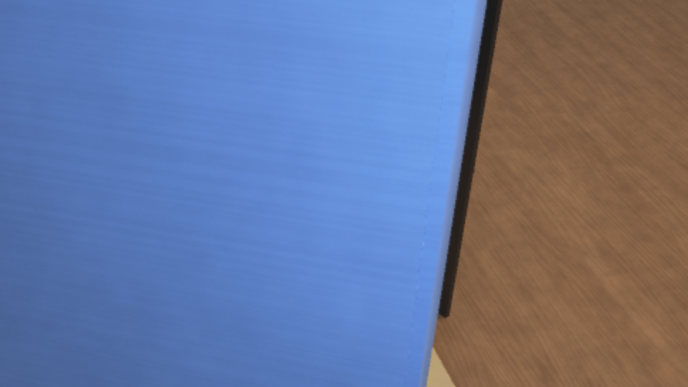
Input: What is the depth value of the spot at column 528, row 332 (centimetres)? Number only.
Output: 210.4
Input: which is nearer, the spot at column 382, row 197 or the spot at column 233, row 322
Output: spot at column 382, row 197
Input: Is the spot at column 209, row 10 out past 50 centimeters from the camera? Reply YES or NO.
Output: NO
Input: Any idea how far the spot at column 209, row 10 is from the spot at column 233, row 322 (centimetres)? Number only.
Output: 20.8
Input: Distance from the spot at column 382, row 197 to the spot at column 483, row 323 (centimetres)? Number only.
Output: 173.0
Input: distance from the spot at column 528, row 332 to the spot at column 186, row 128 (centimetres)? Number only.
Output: 177.6
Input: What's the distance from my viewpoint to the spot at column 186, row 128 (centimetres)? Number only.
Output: 44.7
